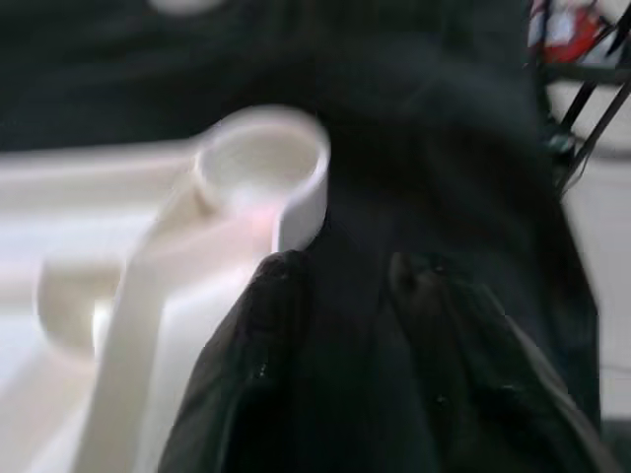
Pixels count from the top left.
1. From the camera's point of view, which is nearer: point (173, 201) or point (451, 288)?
Point (451, 288)
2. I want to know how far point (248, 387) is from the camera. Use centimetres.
5.7 cm
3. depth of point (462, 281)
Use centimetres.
7.4 cm
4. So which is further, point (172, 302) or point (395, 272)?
Point (172, 302)
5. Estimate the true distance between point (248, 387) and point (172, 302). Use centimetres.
8.9 cm
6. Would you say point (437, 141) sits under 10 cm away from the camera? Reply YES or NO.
NO
